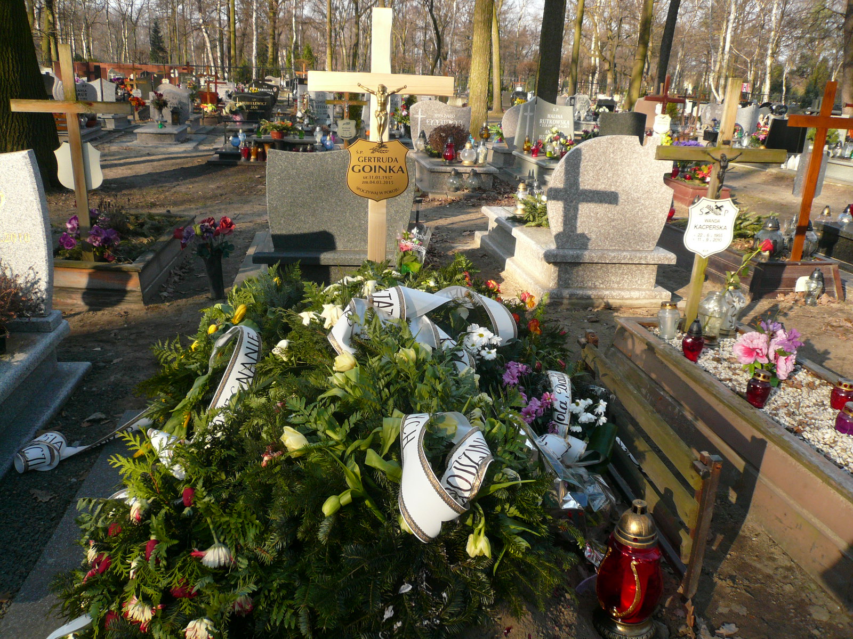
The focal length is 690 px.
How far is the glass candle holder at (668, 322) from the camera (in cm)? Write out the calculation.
Edge pixels: (668, 301), (668, 339)
True size ≈ 20.7 cm
Size in the image = 339 - 301 = 38 px
Distance from the camera = focal length · true size / size in the image = 690 · 20.7 / 38 = 375.9 cm
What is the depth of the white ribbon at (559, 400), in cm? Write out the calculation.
Edge pixels: (555, 370), (565, 438)
True size ≈ 25.4 cm
Size in the image = √((565 - 555)² + (438 - 370)²) = 69 px
Distance from the camera = focal length · true size / size in the image = 690 · 25.4 / 69 = 254.0 cm
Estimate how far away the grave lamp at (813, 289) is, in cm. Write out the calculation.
Edge pixels: (816, 268), (813, 306)
True size ≈ 30.2 cm
Size in the image = √((816 - 813)² + (306 - 268)²) = 38 px
Distance from the camera = focal length · true size / size in the image = 690 · 30.2 / 38 = 548.4 cm
